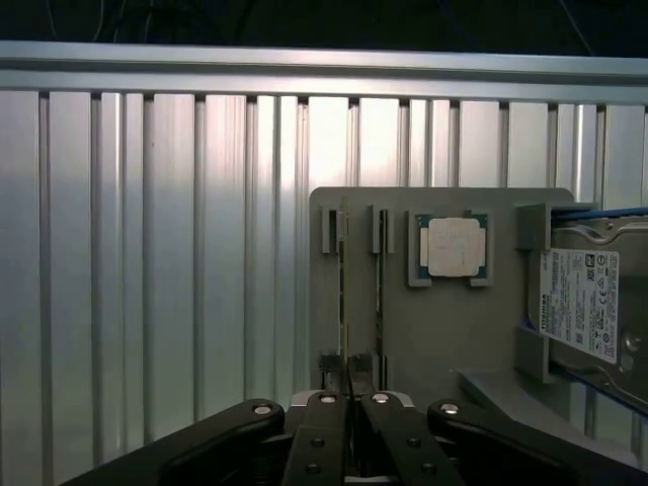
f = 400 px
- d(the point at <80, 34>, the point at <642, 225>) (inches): 54.8
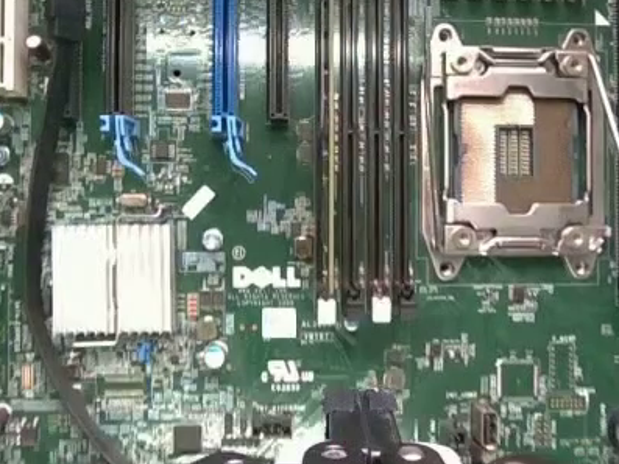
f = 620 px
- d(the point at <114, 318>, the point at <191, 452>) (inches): 2.4
